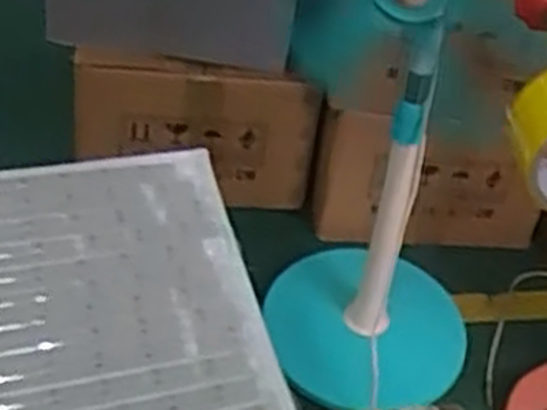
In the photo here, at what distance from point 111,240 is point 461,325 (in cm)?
68.4

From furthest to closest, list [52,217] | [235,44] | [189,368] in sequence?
[235,44] → [52,217] → [189,368]

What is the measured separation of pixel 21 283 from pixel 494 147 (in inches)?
28.56

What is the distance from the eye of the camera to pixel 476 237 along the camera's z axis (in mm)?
1509

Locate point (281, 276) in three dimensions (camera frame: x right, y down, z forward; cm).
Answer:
(1.3, 10.2, 142.6)

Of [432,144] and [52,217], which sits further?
[432,144]

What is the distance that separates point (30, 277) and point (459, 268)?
0.861 m

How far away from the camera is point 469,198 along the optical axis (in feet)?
4.682

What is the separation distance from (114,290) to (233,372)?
130mm

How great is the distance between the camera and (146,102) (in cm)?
137.6

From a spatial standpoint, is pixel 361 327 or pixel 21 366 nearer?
pixel 21 366

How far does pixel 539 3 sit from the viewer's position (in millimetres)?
653

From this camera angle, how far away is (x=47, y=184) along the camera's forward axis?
93.9 cm

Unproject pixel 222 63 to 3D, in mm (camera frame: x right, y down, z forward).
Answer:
(-72, -201, 1387)

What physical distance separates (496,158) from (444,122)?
0.093 meters

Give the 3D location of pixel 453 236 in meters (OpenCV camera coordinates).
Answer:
(0.277, 0.049, 1.499)

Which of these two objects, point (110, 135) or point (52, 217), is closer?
point (52, 217)

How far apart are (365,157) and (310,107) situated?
0.108m

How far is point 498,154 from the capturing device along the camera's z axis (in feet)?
4.436

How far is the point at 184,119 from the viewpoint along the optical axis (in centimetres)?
139.6

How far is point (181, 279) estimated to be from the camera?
34.07 inches

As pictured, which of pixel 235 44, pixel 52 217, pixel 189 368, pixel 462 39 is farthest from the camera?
pixel 235 44

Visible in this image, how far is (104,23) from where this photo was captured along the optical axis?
1418mm
